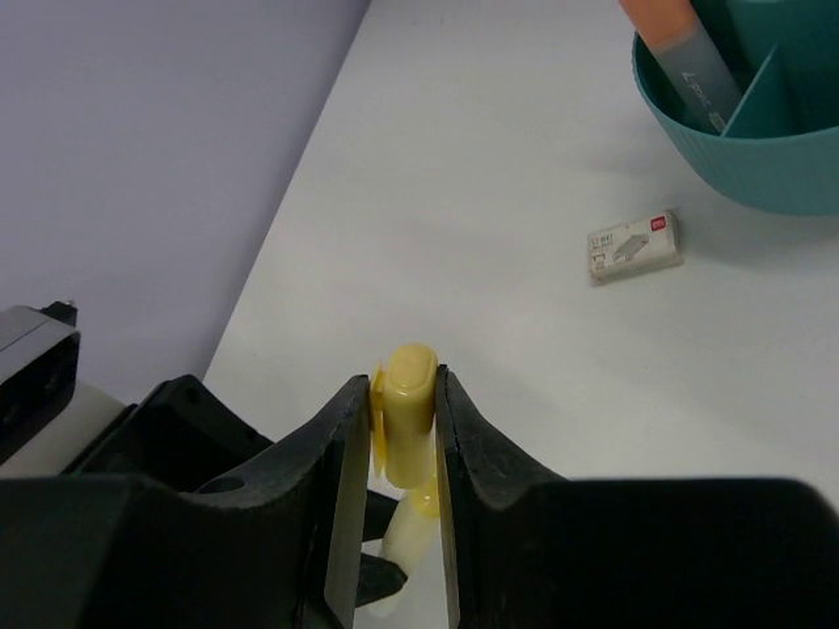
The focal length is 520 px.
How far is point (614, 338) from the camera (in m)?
0.31
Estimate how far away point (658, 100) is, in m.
0.25
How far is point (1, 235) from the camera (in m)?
0.55
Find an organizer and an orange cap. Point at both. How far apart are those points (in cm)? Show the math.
Organizer: at (774, 160), depth ≈ 20.6 cm
Orange cap: at (662, 20), depth ≈ 22.2 cm
Offset in the image plane ≈ 7.6 cm
Depth offset = 22.2 - 20.6 = 1.6 cm
Total distance = sqrt(offset in the image plane^2 + depth offset^2) = sqrt(7.6^2 + 1.6^2) = 7.8 cm
